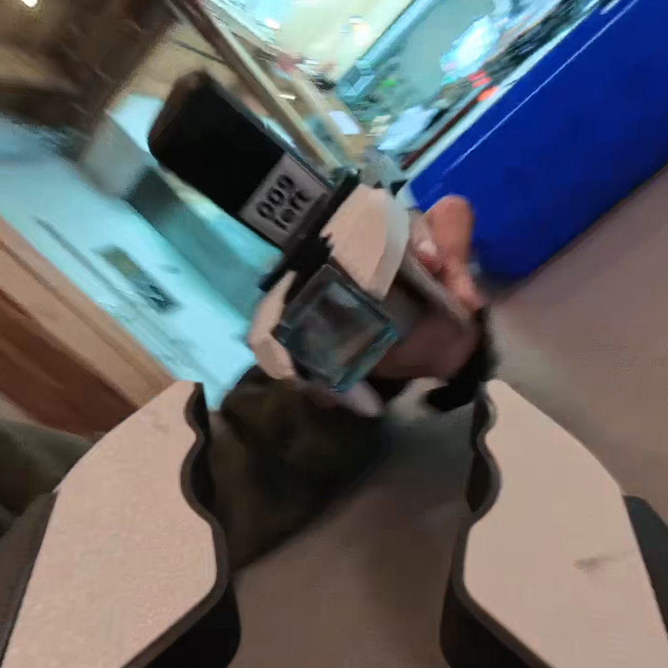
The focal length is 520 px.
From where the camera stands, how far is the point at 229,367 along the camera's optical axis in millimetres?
5012

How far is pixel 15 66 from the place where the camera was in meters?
4.434

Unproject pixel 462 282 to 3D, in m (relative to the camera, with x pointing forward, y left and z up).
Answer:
(0.207, -0.050, 0.017)

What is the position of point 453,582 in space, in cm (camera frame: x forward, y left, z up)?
(6.8, -1.7, -3.6)

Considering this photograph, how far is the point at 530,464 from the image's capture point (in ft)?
0.305

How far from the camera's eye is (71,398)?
88.8cm

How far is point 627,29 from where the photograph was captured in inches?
14.60

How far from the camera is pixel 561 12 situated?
16.109 ft

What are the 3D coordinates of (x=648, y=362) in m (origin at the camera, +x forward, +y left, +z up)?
(0.229, -0.140, -0.016)

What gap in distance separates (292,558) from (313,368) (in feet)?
0.761

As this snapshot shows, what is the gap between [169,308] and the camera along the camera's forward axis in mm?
5041

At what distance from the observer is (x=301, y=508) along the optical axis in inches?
13.51

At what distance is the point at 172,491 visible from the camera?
8.6 cm
